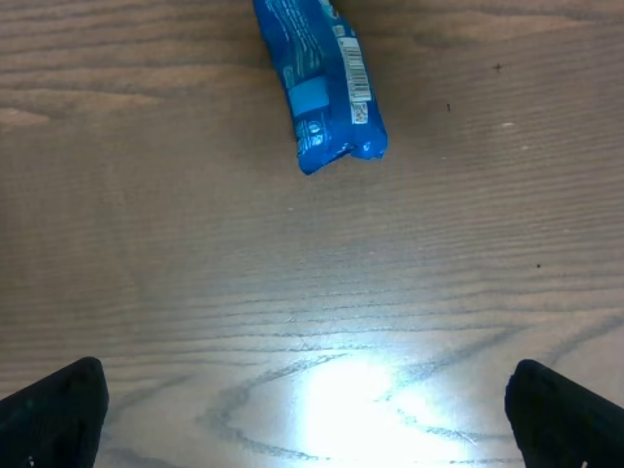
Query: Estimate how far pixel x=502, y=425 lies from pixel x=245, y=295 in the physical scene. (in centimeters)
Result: 18.9
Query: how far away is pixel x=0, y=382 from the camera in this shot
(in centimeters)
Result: 28.6
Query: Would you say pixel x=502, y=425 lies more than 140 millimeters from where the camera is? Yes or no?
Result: Yes.
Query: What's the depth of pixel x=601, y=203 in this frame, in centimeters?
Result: 26.6
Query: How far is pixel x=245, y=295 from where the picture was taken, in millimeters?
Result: 277
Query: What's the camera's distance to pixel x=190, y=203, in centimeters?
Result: 27.4
